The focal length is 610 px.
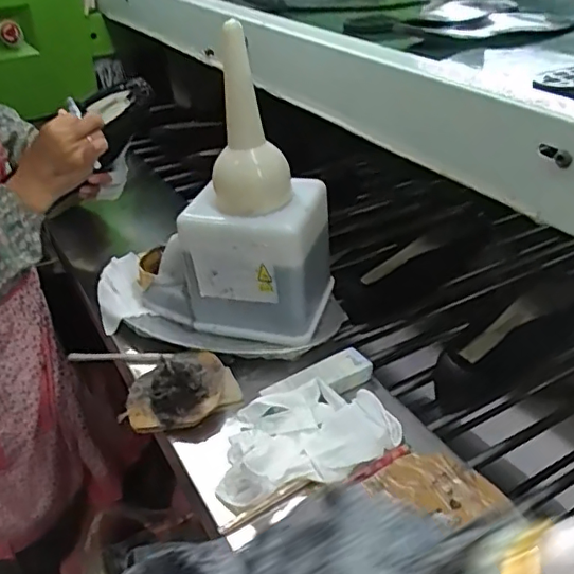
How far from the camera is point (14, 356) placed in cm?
95.8

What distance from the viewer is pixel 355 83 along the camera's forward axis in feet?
2.30

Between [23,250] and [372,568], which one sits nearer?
[372,568]

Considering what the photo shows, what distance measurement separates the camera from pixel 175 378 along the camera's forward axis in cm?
65.0

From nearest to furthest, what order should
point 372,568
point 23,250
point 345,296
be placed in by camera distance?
point 372,568
point 23,250
point 345,296

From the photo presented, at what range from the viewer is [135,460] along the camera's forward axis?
1.08 m

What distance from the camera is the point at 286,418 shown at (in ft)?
2.08

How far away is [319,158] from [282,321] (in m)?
0.54

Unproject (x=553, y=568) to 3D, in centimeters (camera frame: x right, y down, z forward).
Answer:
(8.5, 9.0, 19.5)

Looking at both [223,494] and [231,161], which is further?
[231,161]

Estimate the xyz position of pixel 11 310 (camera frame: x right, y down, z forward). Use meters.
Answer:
(-0.439, 0.038, 0.965)

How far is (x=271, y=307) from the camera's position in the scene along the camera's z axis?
28.51 inches

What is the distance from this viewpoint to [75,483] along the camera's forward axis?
41.44 inches

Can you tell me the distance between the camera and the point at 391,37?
0.73m

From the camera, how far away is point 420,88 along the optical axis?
0.69 m

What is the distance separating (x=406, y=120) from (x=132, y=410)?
46.1 centimetres

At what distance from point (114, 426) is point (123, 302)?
33.2 cm

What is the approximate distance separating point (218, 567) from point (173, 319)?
0.54m

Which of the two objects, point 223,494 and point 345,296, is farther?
point 345,296

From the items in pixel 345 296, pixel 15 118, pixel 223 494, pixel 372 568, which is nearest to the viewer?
pixel 372 568

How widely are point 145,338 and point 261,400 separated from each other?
208 mm

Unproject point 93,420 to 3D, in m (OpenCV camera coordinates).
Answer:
(-0.333, 0.231, 1.044)

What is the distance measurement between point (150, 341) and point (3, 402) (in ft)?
1.13
